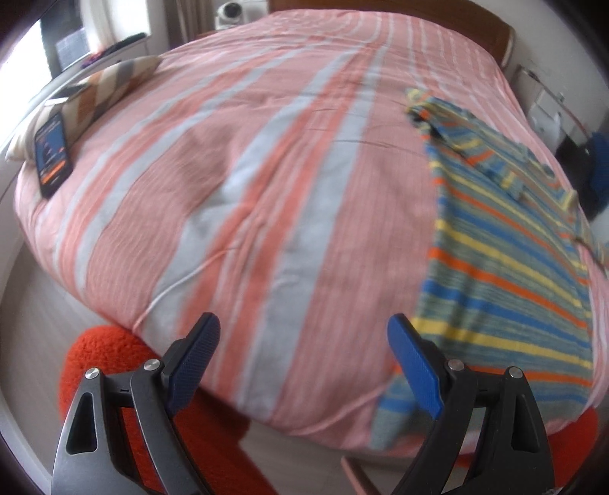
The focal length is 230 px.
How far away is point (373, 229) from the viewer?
6.40 inches

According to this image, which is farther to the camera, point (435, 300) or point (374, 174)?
point (374, 174)

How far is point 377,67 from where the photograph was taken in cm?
37.8

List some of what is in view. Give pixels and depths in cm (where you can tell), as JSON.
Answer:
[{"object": "bed", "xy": [267, 171], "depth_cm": 18.5}, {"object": "zigzag pillow", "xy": [99, 91]}, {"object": "phone", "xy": [53, 154]}, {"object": "striped sweater", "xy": [506, 274]}]

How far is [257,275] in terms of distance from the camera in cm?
14.3

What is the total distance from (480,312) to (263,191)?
0.191 metres

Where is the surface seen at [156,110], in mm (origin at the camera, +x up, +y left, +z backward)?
(201, 208, -240)

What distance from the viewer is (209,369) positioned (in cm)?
12.2

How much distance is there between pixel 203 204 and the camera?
165 millimetres

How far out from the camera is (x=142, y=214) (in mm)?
156

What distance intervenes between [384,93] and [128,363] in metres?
0.440

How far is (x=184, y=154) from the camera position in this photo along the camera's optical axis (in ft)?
0.628

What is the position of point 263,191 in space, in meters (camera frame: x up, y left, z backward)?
(0.047, 0.030, -0.175)

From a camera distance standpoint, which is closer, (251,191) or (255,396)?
(255,396)

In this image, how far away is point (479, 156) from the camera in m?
0.228

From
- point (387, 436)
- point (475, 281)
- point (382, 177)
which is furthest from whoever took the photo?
point (382, 177)

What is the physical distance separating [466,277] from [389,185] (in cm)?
9.9

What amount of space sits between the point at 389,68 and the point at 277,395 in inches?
24.15
